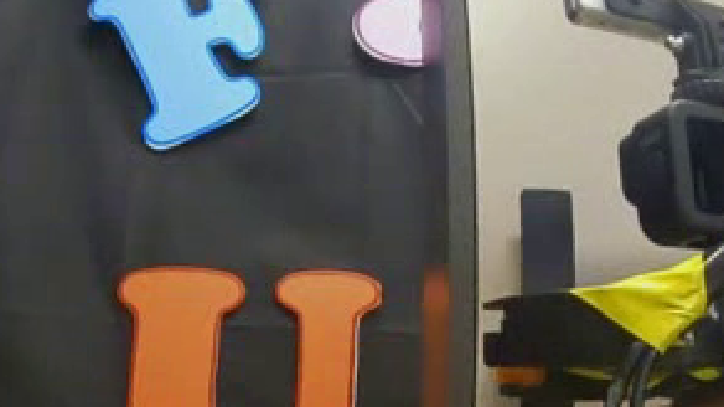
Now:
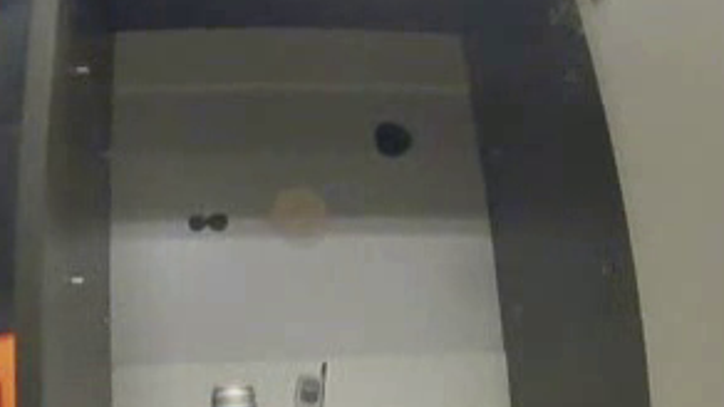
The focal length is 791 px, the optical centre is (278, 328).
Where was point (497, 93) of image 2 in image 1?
out of view
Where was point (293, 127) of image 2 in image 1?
hidden
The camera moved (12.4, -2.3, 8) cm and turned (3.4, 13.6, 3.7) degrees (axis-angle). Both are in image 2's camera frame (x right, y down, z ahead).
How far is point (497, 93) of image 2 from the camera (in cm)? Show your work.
In image 1: out of view, so can't triangulate
Depth by eye ≈ 64.6 cm
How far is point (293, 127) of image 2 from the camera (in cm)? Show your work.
In image 1: hidden, so can't triangulate
Depth by eye ≈ 70.0 cm
